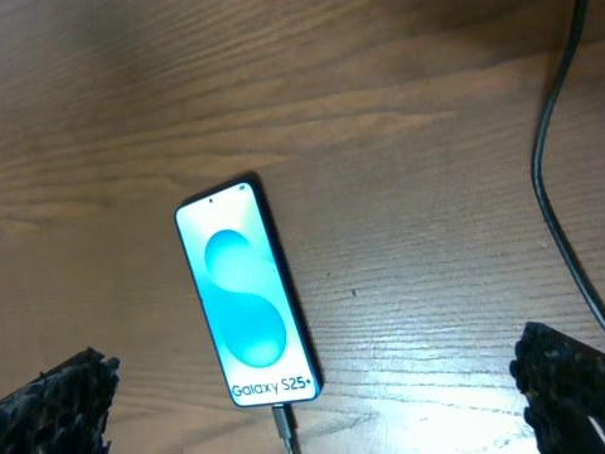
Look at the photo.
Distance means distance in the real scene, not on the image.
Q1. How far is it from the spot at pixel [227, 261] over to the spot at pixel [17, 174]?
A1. I'd say 25.1cm.

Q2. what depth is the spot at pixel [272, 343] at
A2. 28.5cm, roughly.

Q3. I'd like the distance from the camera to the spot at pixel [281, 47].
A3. Roughly 26.8cm.

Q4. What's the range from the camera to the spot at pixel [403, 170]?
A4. Roughly 24.7cm.

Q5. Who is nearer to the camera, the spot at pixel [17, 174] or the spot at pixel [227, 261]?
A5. The spot at pixel [227, 261] sits closer.

